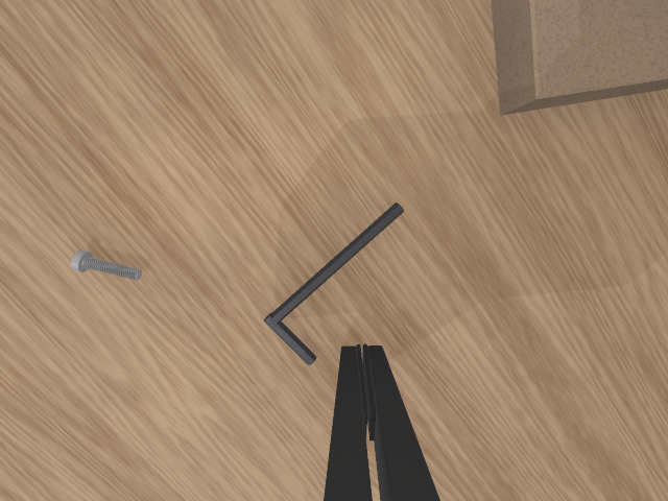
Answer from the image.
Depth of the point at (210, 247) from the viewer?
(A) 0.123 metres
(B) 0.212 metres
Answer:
(A)
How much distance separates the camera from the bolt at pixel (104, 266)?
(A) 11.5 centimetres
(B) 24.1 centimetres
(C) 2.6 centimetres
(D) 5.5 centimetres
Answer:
(A)
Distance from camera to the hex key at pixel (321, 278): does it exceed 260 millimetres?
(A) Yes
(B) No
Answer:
(B)
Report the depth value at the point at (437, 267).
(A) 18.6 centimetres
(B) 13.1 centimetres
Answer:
(B)
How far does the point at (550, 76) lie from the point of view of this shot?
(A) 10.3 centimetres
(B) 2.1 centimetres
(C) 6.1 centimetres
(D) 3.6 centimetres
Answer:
(A)
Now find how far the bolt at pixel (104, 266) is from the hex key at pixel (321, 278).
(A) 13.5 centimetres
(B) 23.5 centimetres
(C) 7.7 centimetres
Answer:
(C)
